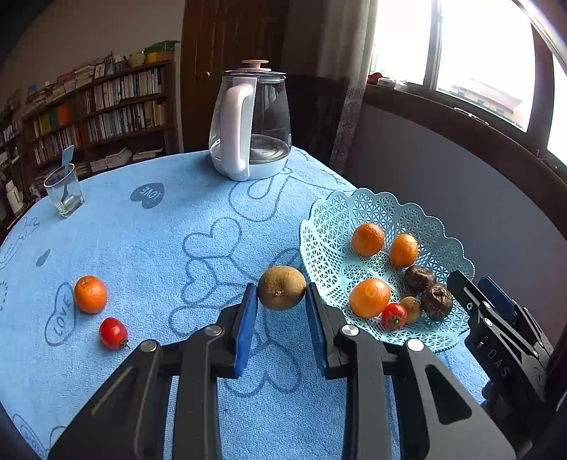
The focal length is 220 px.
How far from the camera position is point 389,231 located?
0.270 meters

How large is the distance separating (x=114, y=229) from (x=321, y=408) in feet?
1.049

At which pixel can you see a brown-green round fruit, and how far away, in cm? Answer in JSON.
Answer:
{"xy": [282, 287], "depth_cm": 11.4}

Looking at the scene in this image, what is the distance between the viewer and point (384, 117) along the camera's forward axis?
803 mm

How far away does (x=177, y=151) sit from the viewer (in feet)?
5.240

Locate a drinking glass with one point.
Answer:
(65, 189)

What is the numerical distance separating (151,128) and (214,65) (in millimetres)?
701

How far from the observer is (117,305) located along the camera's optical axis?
166mm

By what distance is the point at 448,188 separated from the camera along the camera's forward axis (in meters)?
0.575

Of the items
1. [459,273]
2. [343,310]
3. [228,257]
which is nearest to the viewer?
[459,273]

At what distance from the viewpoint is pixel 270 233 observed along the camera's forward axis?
0.268m

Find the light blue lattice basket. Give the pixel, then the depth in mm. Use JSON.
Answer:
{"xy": [330, 219], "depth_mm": 252}

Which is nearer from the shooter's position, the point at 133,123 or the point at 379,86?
the point at 379,86

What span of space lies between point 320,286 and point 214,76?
1832 mm

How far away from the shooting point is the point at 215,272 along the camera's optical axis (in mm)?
215

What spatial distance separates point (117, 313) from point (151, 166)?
32.0 cm

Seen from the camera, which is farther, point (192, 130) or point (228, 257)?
point (192, 130)

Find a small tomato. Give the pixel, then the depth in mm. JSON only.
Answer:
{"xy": [393, 316], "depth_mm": 170}

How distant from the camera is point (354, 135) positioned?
1.021m

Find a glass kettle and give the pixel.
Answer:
[250,120]

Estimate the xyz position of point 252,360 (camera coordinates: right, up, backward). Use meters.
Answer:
(-0.024, -0.103, -0.155)

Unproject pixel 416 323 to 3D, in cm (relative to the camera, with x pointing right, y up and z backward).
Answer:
(14.1, -9.4, -18.2)

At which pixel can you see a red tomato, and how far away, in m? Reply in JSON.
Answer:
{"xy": [113, 333], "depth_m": 0.130}
